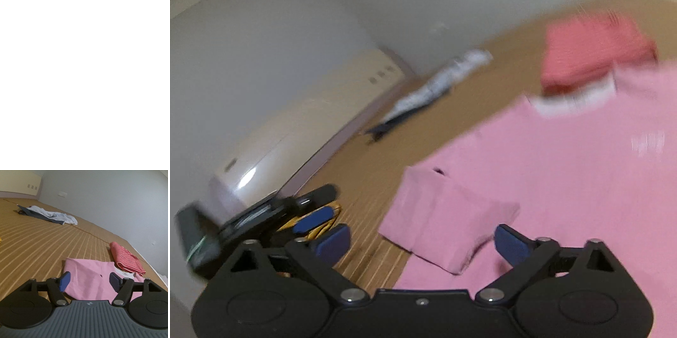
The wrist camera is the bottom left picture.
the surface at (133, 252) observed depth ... 1.077 m
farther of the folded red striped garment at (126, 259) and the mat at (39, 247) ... the folded red striped garment
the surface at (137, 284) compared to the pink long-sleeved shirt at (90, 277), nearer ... the surface at (137, 284)
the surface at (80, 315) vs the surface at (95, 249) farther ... the surface at (95, 249)
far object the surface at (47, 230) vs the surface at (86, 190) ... the surface at (86, 190)
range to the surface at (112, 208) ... 1.575 m
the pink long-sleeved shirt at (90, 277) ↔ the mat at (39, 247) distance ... 0.225 m
